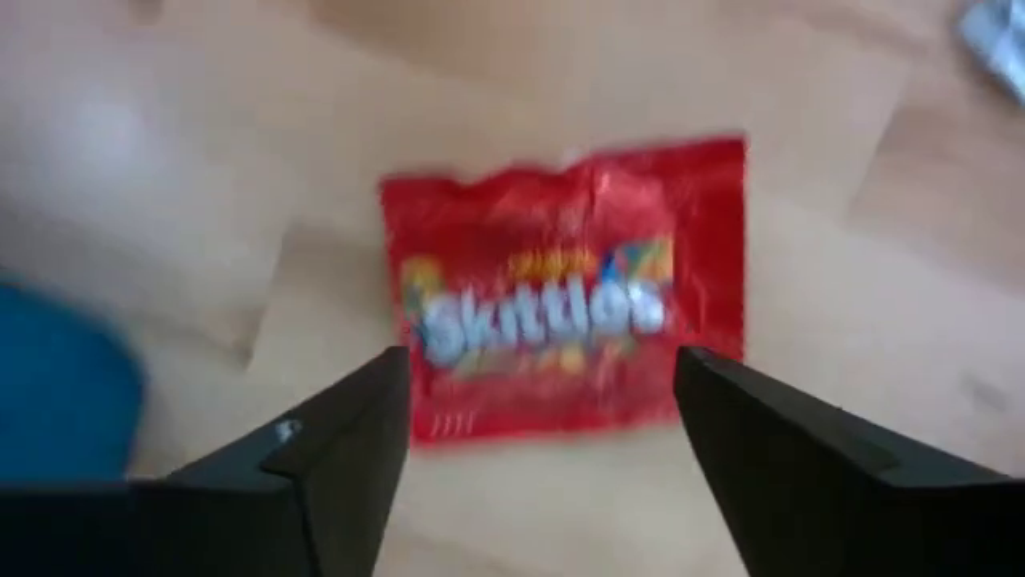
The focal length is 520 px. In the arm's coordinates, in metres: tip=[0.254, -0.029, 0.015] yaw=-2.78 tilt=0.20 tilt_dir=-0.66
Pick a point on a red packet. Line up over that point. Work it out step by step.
Red packet: at (567, 270)
Where the gripper would land: (561, 341)
Offset right in the picture ≈ 0.001 m
Offset up in the picture ≈ 0.019 m
Picture right, in the arm's axes = (cos(yaw), sin(yaw)) = (cos(-2.78), sin(-2.78)) = (-0.935, -0.354)
Picture up, in the arm's axes = (-sin(yaw), cos(yaw)) = (0.354, -0.935)
Move = offset right · picture right + offset up · picture up = 0.001 · (-0.935, -0.354) + 0.019 · (0.354, -0.935) = (0.006, -0.018) m
New position = tip + move = (0.254, -0.029) + (0.006, -0.018) = (0.260, -0.047) m
Distance to move = √(0.006² + (-0.018)²) = 0.019 m
Lined up before the move (within 0.02 m)? 0.019 < 0.02, so yes
